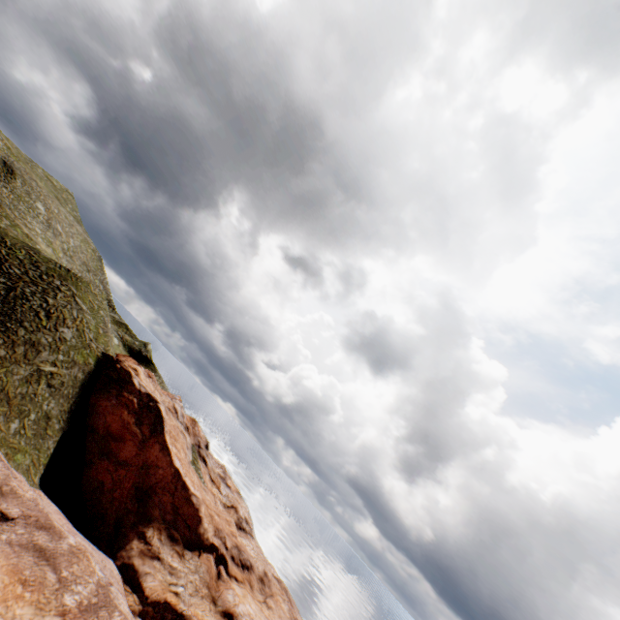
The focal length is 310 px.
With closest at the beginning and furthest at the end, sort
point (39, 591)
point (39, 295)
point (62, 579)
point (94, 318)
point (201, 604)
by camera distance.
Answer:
1. point (39, 591)
2. point (62, 579)
3. point (201, 604)
4. point (39, 295)
5. point (94, 318)

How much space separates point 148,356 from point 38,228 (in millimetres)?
27386

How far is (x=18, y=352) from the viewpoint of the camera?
27.6 meters

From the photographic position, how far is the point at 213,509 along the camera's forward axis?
41844 millimetres

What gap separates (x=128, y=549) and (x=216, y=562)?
11201mm

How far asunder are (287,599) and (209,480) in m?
19.3

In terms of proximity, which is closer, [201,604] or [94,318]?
[201,604]

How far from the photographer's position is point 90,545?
2494cm

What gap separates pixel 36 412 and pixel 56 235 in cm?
4236

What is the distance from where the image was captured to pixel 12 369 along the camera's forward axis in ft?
86.9

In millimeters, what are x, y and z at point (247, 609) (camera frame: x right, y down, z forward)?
(-6765, 32461, 33562)

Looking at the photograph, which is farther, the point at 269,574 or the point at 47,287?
the point at 269,574

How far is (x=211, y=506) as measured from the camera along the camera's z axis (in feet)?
138

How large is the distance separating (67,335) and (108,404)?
337 inches

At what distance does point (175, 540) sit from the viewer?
32.6 metres

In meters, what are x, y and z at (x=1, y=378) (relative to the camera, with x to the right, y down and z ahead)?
(-25.26, 5.59, 25.38)

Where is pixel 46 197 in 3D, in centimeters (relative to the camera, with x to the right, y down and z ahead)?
(-4979, -2137, 5869)

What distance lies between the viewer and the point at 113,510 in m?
29.1

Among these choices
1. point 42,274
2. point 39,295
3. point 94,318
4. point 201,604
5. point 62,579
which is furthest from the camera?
point 94,318

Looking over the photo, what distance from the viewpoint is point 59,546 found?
18875 mm

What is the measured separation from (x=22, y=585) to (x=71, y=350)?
2214cm

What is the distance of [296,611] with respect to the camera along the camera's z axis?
141 feet

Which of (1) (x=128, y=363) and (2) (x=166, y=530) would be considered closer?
(2) (x=166, y=530)
